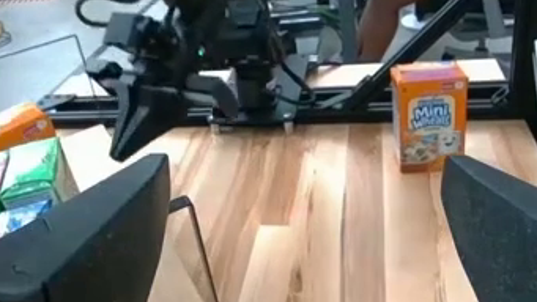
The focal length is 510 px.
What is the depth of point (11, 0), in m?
4.989
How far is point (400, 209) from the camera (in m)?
0.551
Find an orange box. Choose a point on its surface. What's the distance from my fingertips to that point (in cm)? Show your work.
Where the fingertips would meet: at (313, 179), depth: about 11.0 cm
Orange box: at (429, 84), depth: about 55.1 cm
Forward = object depth - fingertip depth = 55.1 - 11.0 = 44.1 cm
Right of the fingertips: about 16.6 cm
Down from the fingertips: about -2.6 cm
Distance = sqrt(forward^2 + right^2 + down^2) = sqrt(44.1^2 + 16.6^2 + (-2.6)^2) = 47.2 cm
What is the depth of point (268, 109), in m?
0.739
